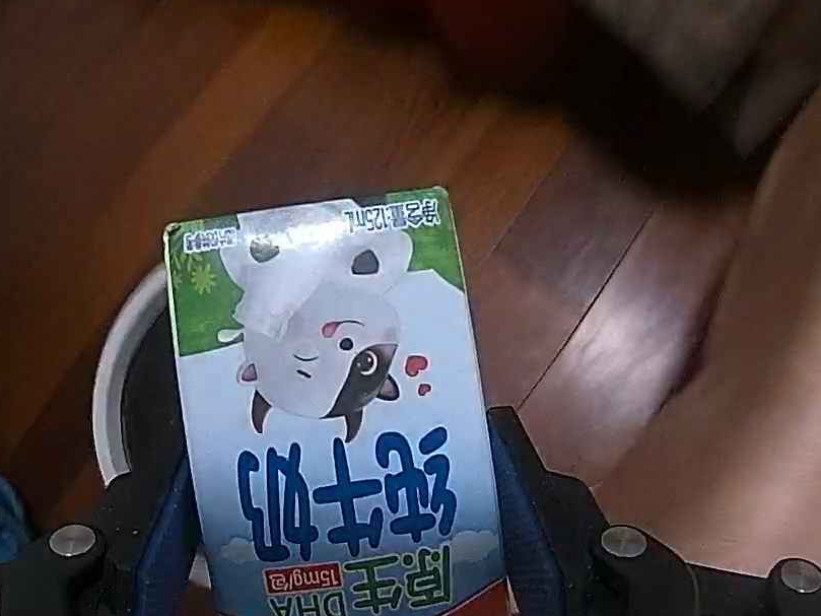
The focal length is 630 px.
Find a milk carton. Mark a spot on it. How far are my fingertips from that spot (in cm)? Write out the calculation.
Where the fingertips would meet: pixel (351, 432), depth ≈ 12.9 cm
Milk carton: pixel (342, 433), depth ≈ 9.7 cm
Forward = object depth - fingertip depth = 9.7 - 12.9 = -3.2 cm
Right of the fingertips ≈ -0.2 cm
Down from the fingertips ≈ -0.9 cm
Distance = √(forward² + right² + down²) = √((-3.2)² + (-0.2)² + (-0.9)²) = 3.3 cm
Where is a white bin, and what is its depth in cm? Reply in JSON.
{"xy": [115, 368], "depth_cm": 43.6}
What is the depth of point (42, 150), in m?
0.974
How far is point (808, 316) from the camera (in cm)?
18.8
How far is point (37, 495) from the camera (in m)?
0.746
